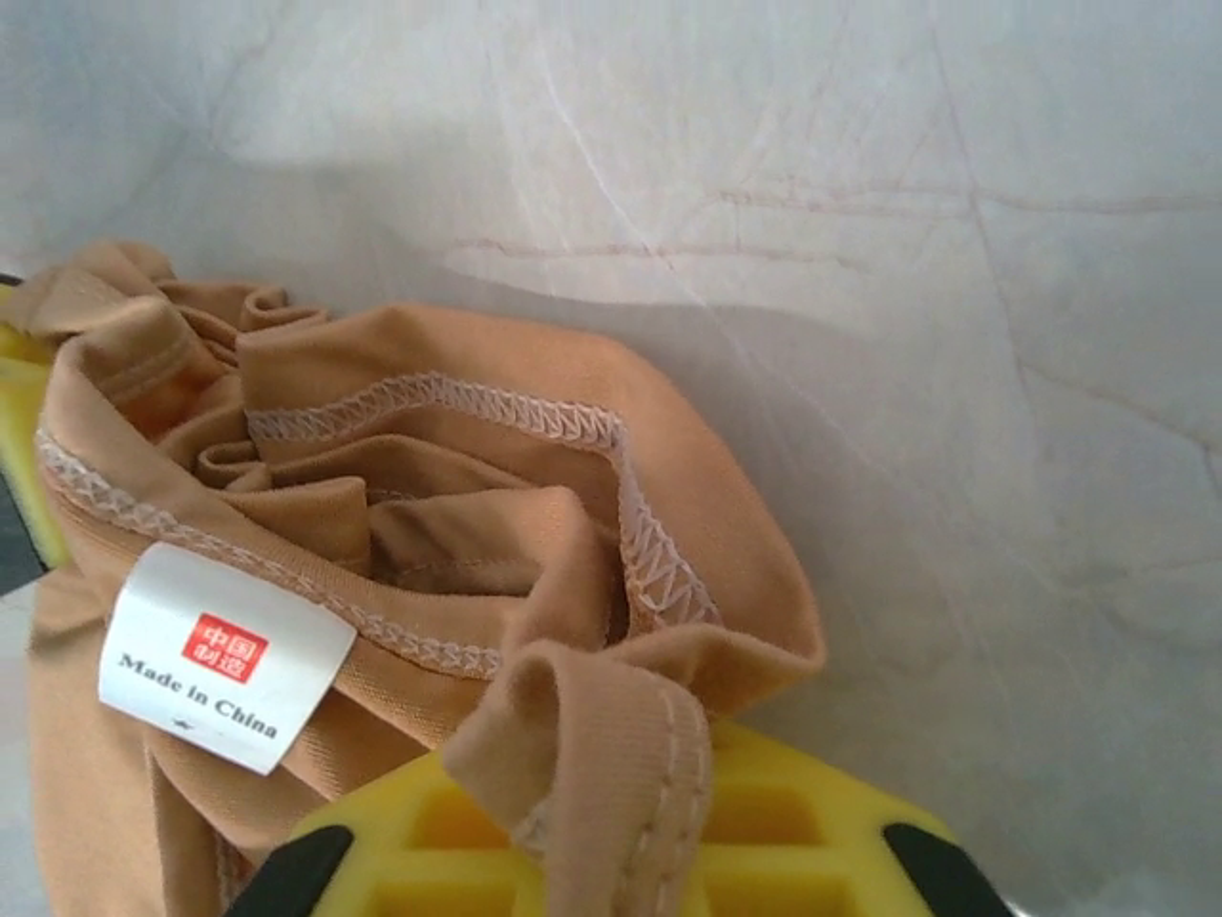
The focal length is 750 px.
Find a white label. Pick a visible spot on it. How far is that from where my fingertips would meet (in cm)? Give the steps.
Where the fingertips would meet: pixel (614, 744), depth ~ 9.3 cm
White label: pixel (220, 660), depth ~ 9.6 cm
Forward = object depth - fingertip depth = 9.6 - 9.3 = 0.3 cm
Right of the fingertips ~ -5.0 cm
Down from the fingertips ~ -1.0 cm
Total distance = sqrt(forward**2 + right**2 + down**2) = sqrt(0.3**2 + (-5.0)**2 + (-1.0)**2) = 5.1 cm
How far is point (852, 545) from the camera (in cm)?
8.8
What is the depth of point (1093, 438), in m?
0.07
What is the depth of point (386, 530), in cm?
11.6
